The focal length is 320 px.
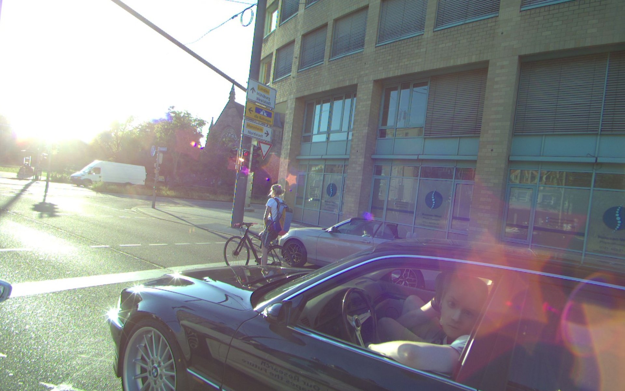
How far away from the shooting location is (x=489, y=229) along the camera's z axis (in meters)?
10.9

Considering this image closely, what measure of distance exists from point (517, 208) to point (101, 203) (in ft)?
66.0

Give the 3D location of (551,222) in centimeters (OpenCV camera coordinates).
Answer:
(779, 56, 1053)

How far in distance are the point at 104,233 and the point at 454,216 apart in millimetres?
11623

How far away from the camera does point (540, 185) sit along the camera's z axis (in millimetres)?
10688

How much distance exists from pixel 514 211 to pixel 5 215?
16.0 m

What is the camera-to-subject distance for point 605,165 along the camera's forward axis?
9.80 meters

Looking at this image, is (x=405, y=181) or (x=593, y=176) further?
(x=405, y=181)

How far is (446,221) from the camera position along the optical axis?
12.5m

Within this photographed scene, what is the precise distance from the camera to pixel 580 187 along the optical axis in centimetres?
1241

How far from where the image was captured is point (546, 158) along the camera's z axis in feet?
34.2

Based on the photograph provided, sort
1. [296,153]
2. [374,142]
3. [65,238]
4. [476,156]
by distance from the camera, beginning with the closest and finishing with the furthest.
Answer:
[65,238]
[476,156]
[374,142]
[296,153]

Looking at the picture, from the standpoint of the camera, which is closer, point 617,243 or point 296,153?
point 617,243

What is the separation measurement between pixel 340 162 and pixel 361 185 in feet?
7.91

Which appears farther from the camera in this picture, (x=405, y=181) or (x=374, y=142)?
(x=374, y=142)

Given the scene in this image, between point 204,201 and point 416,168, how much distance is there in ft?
79.6

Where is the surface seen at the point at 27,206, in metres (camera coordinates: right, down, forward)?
(-10.74, 0.09, 12.06)

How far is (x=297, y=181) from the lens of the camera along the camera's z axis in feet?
61.7

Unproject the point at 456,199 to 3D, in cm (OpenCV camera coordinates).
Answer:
(549, -18, 1235)

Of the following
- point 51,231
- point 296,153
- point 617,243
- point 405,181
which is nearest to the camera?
point 51,231

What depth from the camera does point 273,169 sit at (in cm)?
7591

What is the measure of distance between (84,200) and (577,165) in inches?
885

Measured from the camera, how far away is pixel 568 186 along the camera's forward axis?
33.6ft
